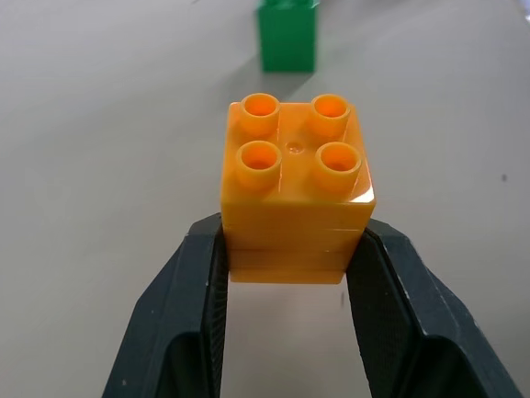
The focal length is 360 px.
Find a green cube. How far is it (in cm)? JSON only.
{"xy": [287, 26], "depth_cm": 19.9}
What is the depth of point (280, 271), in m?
0.093
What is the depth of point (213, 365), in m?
0.066
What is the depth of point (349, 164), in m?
0.080
